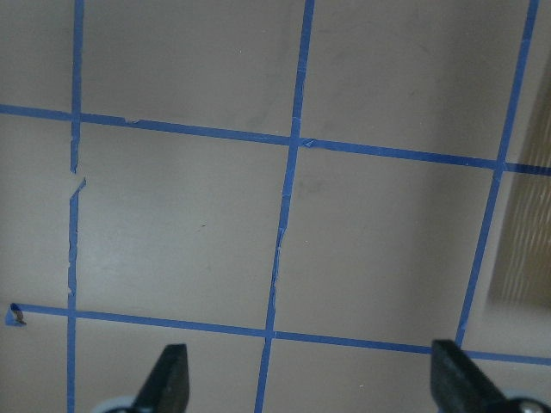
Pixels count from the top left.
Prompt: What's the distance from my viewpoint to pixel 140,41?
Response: I'd estimate 0.431 metres.

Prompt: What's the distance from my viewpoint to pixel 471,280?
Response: I'd estimate 0.486 metres.

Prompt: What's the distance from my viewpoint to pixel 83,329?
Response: I'd estimate 0.499 metres.

